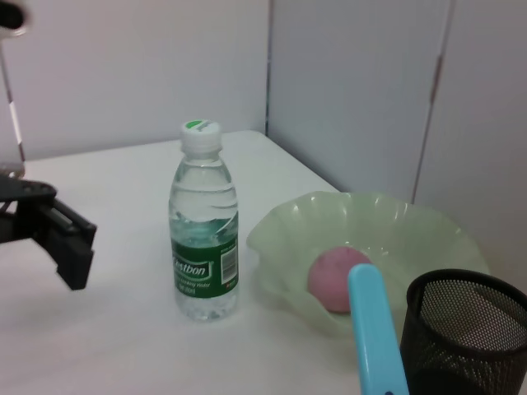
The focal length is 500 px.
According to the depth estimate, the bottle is 0.41 m from the camera.
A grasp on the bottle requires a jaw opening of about 0.06 m.
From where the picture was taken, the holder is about 0.36 m away.
